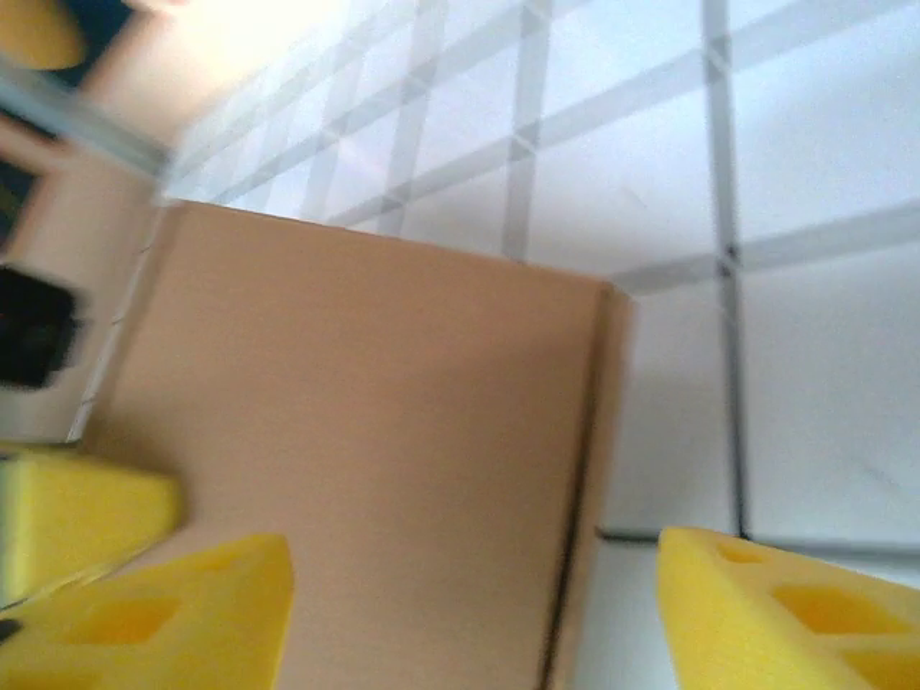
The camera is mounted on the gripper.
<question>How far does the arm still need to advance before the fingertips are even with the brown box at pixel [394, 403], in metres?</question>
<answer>about 0.07 metres</answer>
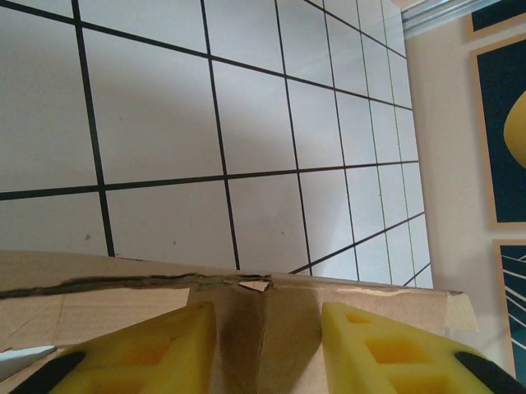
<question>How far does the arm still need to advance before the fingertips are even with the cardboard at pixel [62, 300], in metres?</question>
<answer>about 0.06 metres</answer>
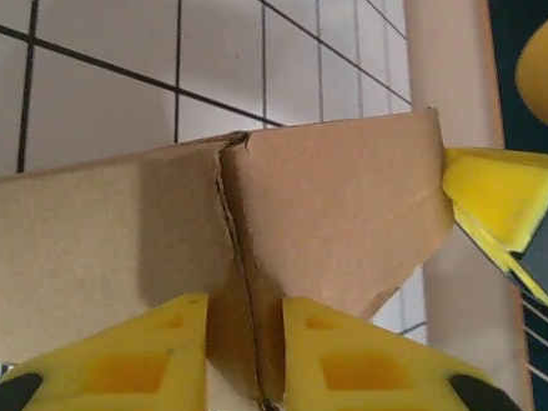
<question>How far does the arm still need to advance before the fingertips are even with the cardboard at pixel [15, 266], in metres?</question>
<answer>about 0.03 metres</answer>
